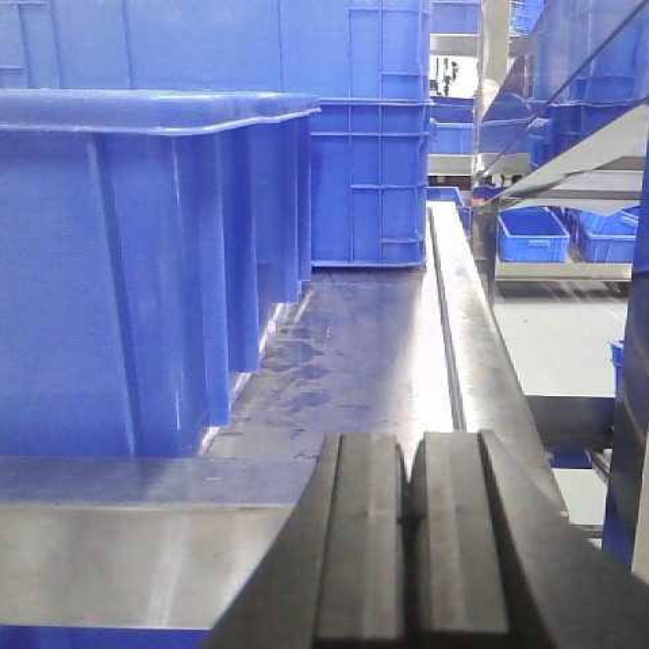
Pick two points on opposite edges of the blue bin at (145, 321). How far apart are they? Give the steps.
Physical size: about 15.8 cm
Edges: (145, 92), (145, 454)
Size in the image = 454 - 92 = 362 px
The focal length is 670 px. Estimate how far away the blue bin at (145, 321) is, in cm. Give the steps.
Depth = focal length * physical size / size in the image = 670 * 15.8 / 362 = 29.2 cm
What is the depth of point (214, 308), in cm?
31.1
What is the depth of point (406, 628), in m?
0.070
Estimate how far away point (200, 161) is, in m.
0.292
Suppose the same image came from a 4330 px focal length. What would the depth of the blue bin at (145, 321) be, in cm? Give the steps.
Depth = focal length * physical size / size in the image = 4330 * 15.8 / 362 = 189.0 cm
